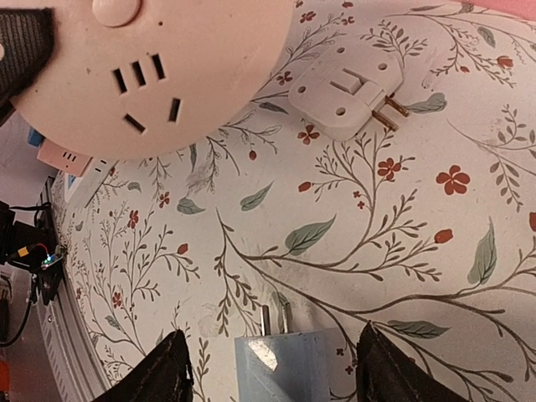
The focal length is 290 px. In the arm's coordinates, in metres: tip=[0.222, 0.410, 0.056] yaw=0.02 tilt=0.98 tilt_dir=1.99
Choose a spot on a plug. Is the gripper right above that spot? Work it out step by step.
Plug: pixel (292, 368)
Where the gripper would land: (299, 341)
Offset right in the image ≈ -0.004 m
Offset up in the image ≈ -0.013 m
Image right, in the arm's axes = (cos(yaw), sin(yaw)) = (cos(0.02), sin(0.02)) = (1.000, 0.020)
Image up, in the arm's axes = (-sin(yaw), cos(yaw)) = (-0.020, 1.000)
Move = offset right * image right + offset up * image up = -0.004 * (1.000, 0.020) + (-0.013) * (-0.020, 1.000) = (-0.004, -0.013) m
Target = tip + move = (0.222, 0.410) + (-0.004, -0.013) = (0.218, 0.397) m
Length of the move = sqrt((-0.004)^2 + (-0.013)^2) = 0.014 m
Lined up (within 0.02 m)? 0.014 < 0.02, so yes
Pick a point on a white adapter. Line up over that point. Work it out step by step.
White adapter: pixel (342, 89)
Where the gripper would land: (299, 341)
Offset right in the image ≈ 0.034 m
Offset up in the image ≈ 0.133 m
Image right, in the arm's axes = (cos(yaw), sin(yaw)) = (cos(0.02), sin(0.02)) = (1.000, 0.020)
Image up, in the arm's axes = (-sin(yaw), cos(yaw)) = (-0.020, 1.000)
Move = offset right * image right + offset up * image up = 0.034 * (1.000, 0.020) + 0.133 * (-0.020, 1.000) = (0.031, 0.134) m
Target = tip + move = (0.222, 0.410) + (0.031, 0.134) = (0.253, 0.544) m
Length of the move = sqrt(0.031^2 + 0.134^2) = 0.138 m
Lined up before moving (within 0.02 m)? 0.138 >= 0.02, so no
